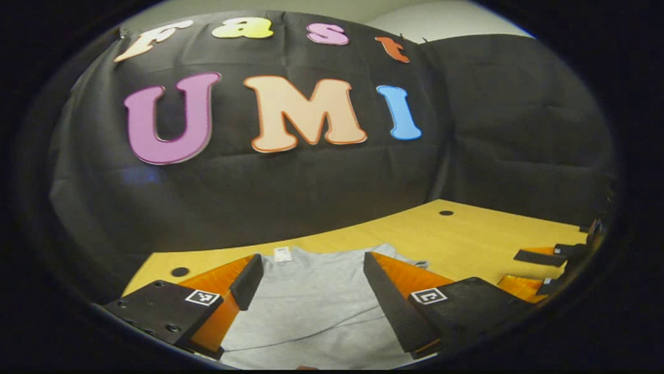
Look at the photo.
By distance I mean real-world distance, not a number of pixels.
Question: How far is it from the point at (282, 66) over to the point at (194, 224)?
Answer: The point at (282, 66) and the point at (194, 224) sit about 66.2 cm from each other.

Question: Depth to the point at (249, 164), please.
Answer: The point at (249, 164) lies at roughly 56.0 cm from the camera.

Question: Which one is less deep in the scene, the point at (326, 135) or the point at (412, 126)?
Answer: Looking at the point at (326, 135) and the point at (412, 126), the camera sits closer to the point at (326, 135).

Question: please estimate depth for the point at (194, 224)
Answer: The distance from the camera to the point at (194, 224) is 52.9 cm.

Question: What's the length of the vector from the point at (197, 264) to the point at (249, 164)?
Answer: The distance of the point at (197, 264) from the point at (249, 164) is about 38.8 cm.

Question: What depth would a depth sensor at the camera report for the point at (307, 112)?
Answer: The picture puts the point at (307, 112) at a depth of 58.9 cm.

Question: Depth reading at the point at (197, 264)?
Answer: In camera coordinates, the point at (197, 264) has a depth of 46.5 cm.

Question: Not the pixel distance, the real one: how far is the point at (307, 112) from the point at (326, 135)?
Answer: The point at (326, 135) lies at a distance from the point at (307, 112) of about 10.0 cm.

